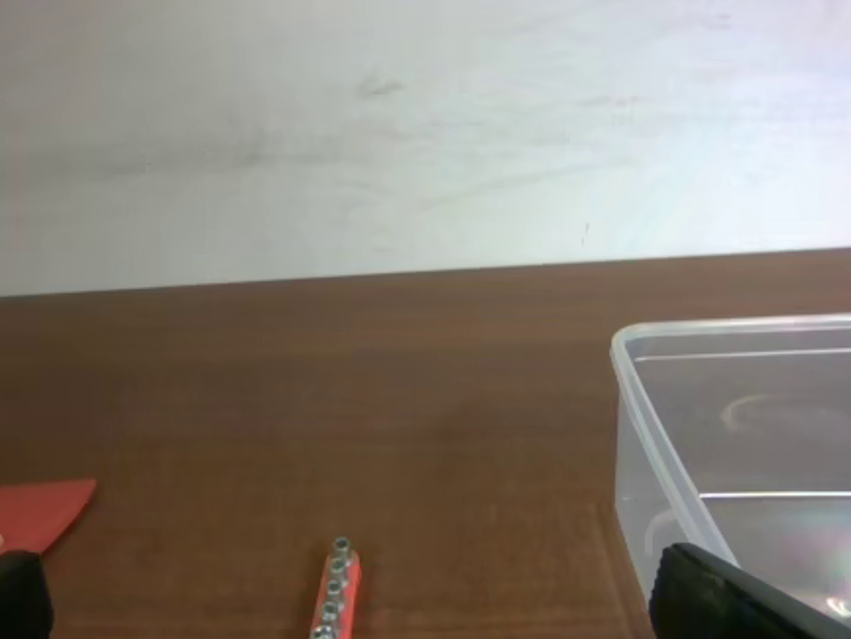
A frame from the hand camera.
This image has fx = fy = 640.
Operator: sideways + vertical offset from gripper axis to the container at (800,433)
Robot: Right by 0.222 metres, down by 0.101 metres.
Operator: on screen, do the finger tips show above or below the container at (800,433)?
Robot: Below.
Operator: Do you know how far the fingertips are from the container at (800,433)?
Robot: 0.313 metres.
